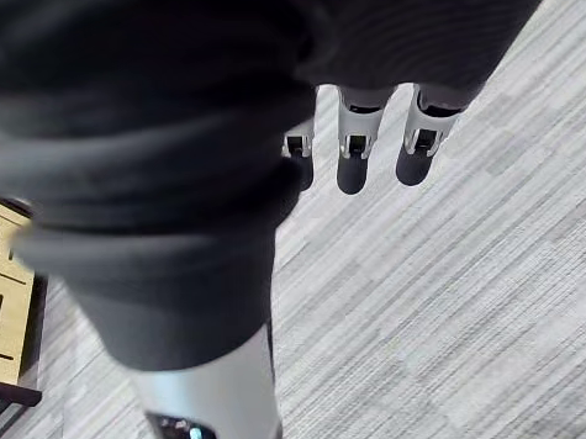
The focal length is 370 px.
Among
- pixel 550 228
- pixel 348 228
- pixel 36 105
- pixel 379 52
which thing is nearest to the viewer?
pixel 36 105

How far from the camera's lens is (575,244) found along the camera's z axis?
0.56 m

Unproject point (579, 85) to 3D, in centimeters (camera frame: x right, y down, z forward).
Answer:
(53.4, -25.0, 70.6)

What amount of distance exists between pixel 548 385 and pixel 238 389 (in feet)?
1.87

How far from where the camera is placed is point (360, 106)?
0.13 metres

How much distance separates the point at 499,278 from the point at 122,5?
2.189 ft

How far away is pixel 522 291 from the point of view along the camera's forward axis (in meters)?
0.56

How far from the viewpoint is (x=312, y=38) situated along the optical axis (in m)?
0.06

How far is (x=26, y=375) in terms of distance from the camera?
1.27m

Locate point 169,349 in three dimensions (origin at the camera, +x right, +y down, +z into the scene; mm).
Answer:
(-21, 22, 63)

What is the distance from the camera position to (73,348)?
120.9cm

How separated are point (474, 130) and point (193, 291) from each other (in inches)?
33.06

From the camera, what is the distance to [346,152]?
6.81 inches

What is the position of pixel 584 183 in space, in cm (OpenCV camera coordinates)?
(46.8, -5.8, 60.4)

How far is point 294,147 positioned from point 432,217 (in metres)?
0.63

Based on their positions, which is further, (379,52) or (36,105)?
(379,52)

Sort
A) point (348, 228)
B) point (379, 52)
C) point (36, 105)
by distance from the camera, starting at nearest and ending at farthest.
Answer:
point (36, 105), point (379, 52), point (348, 228)

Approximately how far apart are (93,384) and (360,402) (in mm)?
832

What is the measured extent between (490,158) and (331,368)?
500 mm

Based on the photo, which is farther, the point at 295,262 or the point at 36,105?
the point at 295,262

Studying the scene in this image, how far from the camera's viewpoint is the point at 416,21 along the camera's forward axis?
0.200ft

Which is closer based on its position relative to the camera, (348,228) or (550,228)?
(550,228)

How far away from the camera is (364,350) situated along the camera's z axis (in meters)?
0.65
